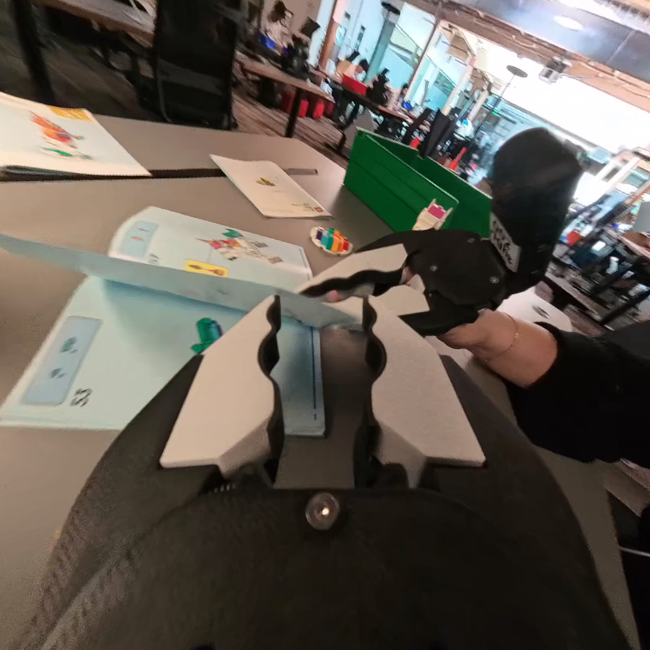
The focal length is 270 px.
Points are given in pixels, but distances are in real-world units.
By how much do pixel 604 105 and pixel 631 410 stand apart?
23.422 feet

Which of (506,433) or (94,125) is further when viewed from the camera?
(94,125)

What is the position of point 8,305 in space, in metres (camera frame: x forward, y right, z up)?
(0.172, -0.199, 0.012)

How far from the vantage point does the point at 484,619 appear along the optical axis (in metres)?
0.039

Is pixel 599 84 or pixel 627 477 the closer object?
pixel 627 477

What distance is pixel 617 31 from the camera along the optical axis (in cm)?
377.9

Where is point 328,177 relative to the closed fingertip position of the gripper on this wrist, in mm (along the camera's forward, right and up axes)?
(442, 8, 306)

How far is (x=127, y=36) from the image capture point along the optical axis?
1.467 metres

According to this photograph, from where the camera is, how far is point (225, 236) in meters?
0.294

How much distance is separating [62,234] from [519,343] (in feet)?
1.319

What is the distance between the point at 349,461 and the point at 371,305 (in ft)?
0.393

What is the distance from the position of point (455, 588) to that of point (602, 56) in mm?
6823

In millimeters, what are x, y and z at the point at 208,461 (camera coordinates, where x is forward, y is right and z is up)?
(62, -26, -31)

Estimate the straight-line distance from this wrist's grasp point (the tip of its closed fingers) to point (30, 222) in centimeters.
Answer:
25.7

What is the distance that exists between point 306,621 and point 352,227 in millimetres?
473

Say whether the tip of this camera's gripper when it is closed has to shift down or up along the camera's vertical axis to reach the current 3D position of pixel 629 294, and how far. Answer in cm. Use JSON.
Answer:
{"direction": "up", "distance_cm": 40.5}

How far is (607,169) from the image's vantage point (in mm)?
4650

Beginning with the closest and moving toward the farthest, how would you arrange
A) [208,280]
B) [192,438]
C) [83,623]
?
[83,623], [192,438], [208,280]

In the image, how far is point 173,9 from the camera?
1.326 meters

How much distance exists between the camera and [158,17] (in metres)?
1.319

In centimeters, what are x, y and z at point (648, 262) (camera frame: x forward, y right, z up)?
(316.5, 375.0, 72.9)

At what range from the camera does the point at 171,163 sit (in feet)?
1.230

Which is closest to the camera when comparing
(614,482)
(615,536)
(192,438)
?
(192,438)

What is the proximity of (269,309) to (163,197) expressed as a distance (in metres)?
0.288

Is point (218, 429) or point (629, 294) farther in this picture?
point (629, 294)

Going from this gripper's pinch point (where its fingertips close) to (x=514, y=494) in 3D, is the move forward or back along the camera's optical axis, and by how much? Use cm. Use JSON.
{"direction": "back", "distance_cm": 9.6}

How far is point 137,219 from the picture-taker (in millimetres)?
260
